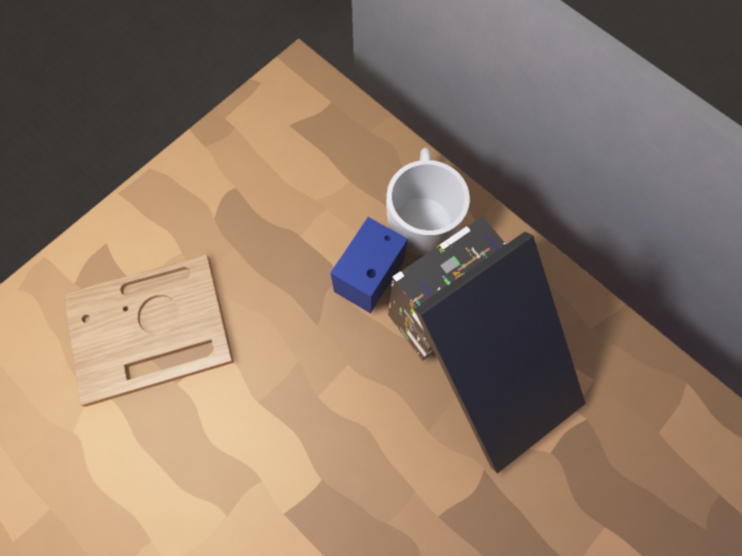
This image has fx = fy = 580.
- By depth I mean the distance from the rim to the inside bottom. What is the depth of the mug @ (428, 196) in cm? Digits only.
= 7.3
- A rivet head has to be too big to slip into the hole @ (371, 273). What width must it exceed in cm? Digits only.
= 1.0
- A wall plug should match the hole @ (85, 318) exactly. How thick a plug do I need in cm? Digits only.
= 1.0
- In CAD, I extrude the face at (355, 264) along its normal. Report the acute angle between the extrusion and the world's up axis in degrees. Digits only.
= 0
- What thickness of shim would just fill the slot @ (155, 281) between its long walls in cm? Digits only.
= 1.6
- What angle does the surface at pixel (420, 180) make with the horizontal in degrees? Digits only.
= 86
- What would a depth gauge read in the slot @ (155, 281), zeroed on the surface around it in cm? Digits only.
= 0.9
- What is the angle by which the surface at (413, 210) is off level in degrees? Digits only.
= 0
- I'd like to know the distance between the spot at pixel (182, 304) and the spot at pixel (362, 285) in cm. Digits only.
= 21.0
